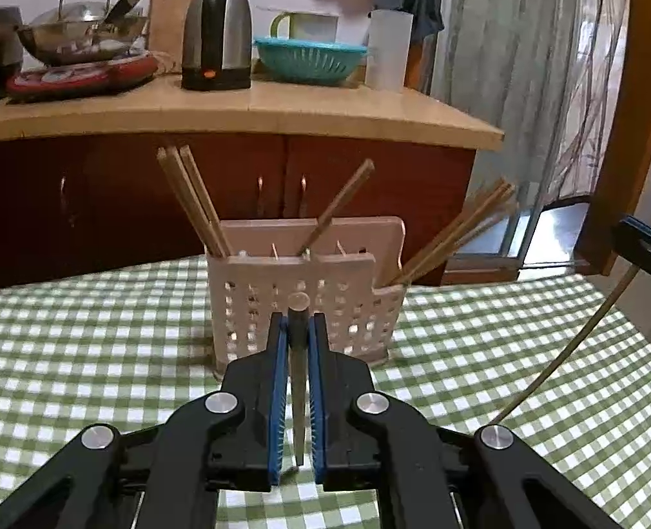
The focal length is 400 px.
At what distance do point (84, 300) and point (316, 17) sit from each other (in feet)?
2.648

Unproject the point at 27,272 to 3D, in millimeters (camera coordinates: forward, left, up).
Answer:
(654, 610, -31)

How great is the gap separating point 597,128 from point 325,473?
7.534ft

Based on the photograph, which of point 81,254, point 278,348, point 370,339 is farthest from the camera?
point 81,254

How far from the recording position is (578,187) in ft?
6.182

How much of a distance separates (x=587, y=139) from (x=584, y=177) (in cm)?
23.8

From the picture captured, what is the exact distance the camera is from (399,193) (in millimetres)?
722

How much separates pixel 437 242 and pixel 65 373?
38.2 cm

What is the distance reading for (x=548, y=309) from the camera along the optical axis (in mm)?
532

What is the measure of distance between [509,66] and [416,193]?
3.777 ft

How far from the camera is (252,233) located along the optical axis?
34.8 centimetres

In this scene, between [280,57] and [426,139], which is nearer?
[426,139]

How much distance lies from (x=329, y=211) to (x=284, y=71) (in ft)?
2.320

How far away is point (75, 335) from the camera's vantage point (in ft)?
1.244

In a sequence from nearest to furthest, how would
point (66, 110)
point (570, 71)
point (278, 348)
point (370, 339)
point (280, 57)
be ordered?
point (278, 348) → point (370, 339) → point (66, 110) → point (280, 57) → point (570, 71)

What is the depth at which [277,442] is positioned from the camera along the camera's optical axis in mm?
75

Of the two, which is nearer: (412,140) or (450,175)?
(412,140)

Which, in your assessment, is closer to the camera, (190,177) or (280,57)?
(190,177)

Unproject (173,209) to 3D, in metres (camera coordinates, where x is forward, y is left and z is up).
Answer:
(0.654, 0.265, 0.094)

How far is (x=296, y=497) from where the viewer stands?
27.8 centimetres

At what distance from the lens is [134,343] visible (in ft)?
1.279

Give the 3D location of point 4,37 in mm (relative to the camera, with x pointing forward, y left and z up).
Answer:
(565, 724, 498)

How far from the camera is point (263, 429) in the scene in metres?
0.076
